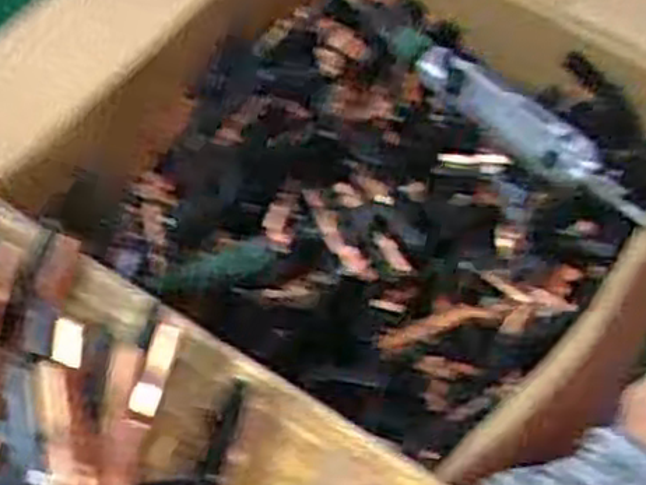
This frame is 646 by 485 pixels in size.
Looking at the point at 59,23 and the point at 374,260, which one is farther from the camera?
the point at 59,23

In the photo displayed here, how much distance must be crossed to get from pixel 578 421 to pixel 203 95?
0.39m

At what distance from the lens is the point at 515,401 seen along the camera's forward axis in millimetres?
534

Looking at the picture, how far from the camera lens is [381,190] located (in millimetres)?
733

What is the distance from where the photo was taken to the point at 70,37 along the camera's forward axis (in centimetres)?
83.9

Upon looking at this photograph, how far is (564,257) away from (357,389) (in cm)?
16.9

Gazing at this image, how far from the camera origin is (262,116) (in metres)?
0.72

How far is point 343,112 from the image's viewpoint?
72.6cm

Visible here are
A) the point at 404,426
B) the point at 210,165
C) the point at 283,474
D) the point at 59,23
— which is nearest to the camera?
the point at 283,474

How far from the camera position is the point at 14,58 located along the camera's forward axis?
83.8 centimetres

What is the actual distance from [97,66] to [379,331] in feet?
1.16

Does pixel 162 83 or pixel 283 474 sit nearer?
pixel 283 474

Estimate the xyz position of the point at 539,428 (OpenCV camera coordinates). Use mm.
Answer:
(119, 103, 528)

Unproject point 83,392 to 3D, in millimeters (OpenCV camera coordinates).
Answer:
(-80, 50, 331)

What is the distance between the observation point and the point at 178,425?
43.9cm

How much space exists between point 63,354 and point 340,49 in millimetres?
409

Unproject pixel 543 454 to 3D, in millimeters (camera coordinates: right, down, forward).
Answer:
(122, 118, 530)

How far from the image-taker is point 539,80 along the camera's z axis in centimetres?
69.2

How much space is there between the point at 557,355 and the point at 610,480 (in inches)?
8.45

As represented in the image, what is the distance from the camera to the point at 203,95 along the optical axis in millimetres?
760

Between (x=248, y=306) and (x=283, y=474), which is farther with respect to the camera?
(x=248, y=306)

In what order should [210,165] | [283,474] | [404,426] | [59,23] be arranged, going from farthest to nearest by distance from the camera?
[59,23] → [210,165] → [404,426] → [283,474]

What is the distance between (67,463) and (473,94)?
16.29 inches
